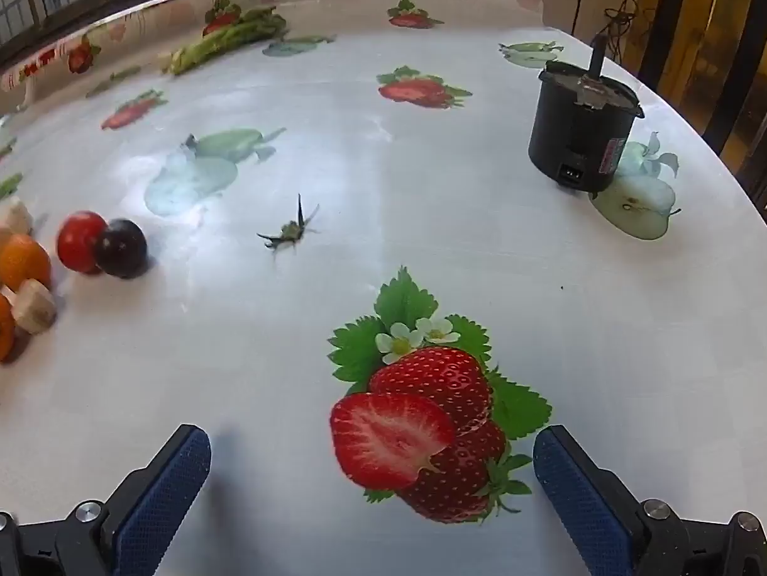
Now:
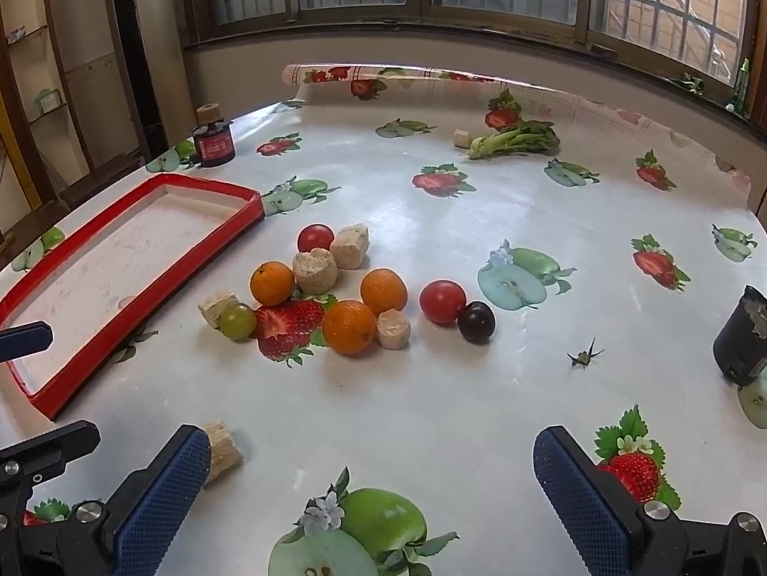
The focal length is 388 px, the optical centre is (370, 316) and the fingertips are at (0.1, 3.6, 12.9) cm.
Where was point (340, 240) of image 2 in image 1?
out of view
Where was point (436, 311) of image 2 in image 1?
[73, 259]
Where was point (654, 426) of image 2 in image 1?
[447, 290]
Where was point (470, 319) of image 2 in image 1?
[106, 248]
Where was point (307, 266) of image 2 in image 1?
out of view
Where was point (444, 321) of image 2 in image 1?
[89, 267]
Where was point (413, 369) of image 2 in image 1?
[60, 347]
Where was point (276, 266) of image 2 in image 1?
out of view
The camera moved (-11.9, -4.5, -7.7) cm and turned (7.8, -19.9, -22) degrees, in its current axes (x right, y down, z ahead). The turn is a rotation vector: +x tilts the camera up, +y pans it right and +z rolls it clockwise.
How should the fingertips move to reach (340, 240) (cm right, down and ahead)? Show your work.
Same point in image 1: out of view, so can't triangulate
Depth by eye ≈ 31.6 cm
Right of the camera = (x - centre x) × depth / focal length = (340 - 370) × 31.6 / 388 = -2.4 cm
Down from the camera = (y - centre y) × depth / focal length = (240 - 316) × 31.6 / 388 = -6.2 cm
Offset = (right, down, depth) - fingertips = (-2.4, -6.2, 31.6) - (0.1, 3.6, 12.9) = (-2.5, -9.8, 18.7) cm
Between the fingers? no
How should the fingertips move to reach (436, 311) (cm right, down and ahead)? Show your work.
Same point in image 1: (73, 259)
Lens distortion: too large to triangulate
Depth by eye ≈ 27.0 cm
Right of the camera = (x - centre x) × depth / focal length = (436 - 370) × 27.0 / 388 = 4.6 cm
Down from the camera = (y - centre y) × depth / focal length = (311 - 316) × 27.0 / 388 = -0.3 cm
Offset = (right, down, depth) - fingertips = (4.6, -0.3, 27.0) - (0.1, 3.6, 12.9) = (4.5, -3.9, 14.1) cm
Between the fingers? no
